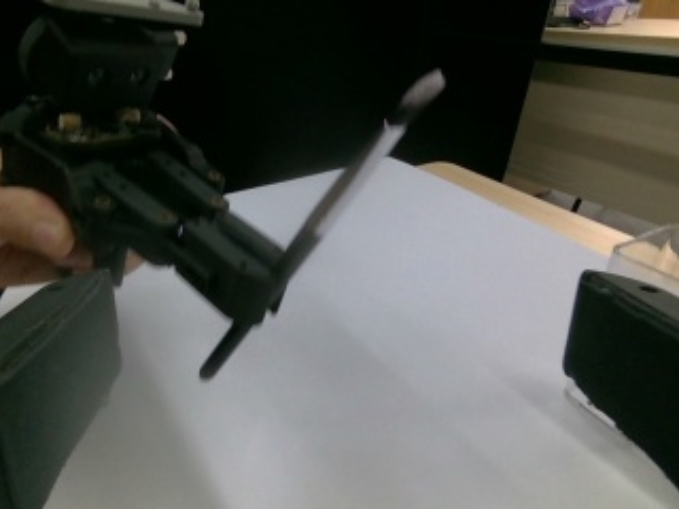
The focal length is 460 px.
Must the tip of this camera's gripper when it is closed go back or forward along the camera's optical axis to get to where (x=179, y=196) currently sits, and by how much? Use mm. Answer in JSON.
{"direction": "forward", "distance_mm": 74}

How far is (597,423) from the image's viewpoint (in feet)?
0.899

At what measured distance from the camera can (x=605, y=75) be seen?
4.596ft

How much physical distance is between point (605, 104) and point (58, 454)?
1.659 m

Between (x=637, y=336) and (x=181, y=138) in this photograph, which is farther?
(x=181, y=138)

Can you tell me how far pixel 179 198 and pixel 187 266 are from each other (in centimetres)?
4.1

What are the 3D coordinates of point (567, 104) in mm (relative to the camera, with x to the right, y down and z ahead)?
(714, -473, 1517)

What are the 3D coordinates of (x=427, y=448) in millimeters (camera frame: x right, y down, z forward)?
(47, 106, 255)

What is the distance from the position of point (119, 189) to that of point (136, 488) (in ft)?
0.525

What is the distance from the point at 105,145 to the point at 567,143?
164.0cm

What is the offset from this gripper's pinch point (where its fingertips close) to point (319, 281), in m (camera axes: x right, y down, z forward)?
(-0.017, 0.014, 0.279)

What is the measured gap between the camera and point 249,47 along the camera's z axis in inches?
32.07

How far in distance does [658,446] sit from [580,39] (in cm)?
158.2

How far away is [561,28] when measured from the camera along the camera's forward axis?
1.506 metres

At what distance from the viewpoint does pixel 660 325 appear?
74mm

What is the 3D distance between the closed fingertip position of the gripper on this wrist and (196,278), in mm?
69

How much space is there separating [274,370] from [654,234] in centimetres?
23.1

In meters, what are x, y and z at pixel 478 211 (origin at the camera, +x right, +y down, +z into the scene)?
(0.148, -0.047, 0.510)

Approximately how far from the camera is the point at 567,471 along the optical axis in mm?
246

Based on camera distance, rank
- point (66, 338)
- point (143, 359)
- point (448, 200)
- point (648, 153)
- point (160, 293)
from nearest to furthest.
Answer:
point (66, 338), point (143, 359), point (160, 293), point (448, 200), point (648, 153)

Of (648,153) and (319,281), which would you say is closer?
(319,281)

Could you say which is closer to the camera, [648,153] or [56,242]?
[56,242]

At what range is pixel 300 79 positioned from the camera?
35.48 inches

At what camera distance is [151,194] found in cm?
19.6

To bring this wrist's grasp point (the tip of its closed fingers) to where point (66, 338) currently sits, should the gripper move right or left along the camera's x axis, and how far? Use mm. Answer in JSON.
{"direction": "left", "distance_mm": 40}

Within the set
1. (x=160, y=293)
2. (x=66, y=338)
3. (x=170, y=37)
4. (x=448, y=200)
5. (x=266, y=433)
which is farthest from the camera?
(x=448, y=200)

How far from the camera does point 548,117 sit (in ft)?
5.188
